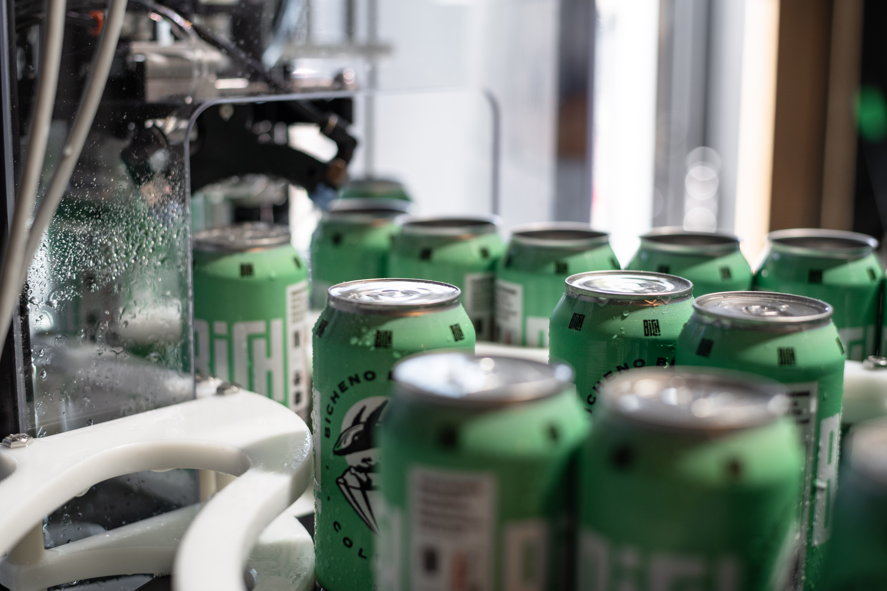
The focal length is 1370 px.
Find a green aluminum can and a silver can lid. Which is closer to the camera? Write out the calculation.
Green aluminum can: pixel (252, 311), depth ≈ 68.2 cm
Silver can lid: pixel (695, 399), depth ≈ 45.7 cm
Comparison: 45.7 < 68.2
Closer to the camera: silver can lid
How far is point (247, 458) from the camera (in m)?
0.579
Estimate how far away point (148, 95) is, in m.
0.635
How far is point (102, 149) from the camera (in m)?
0.616
